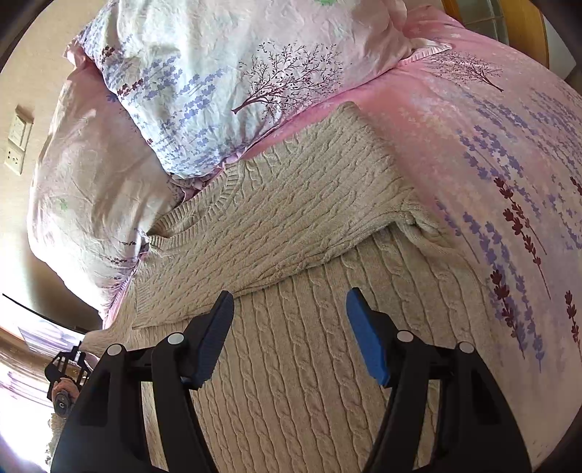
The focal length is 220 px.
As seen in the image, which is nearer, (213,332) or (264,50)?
(213,332)

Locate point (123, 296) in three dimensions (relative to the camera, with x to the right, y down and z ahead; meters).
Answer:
(-0.404, 0.145, 0.415)

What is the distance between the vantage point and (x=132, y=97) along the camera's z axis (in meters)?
0.195

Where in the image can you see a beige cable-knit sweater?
(291, 381)

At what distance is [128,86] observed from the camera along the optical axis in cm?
18.4

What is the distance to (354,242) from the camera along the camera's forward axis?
0.146 m

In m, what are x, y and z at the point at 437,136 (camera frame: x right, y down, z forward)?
(0.131, -0.088, 0.153)

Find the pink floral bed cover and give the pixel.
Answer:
(509, 164)

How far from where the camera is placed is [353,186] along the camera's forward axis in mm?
162

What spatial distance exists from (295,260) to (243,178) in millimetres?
151

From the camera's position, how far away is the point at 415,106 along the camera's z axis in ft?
0.583

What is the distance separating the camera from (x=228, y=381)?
0.163m

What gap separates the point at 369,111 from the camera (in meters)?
0.211

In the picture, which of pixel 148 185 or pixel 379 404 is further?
pixel 148 185

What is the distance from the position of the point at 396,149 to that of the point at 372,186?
0.209 ft

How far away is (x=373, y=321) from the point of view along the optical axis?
8.5 cm

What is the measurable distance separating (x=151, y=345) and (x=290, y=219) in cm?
27.3

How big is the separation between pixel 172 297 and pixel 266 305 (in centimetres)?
16.8

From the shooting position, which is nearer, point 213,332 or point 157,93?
point 213,332

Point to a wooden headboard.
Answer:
(527, 28)
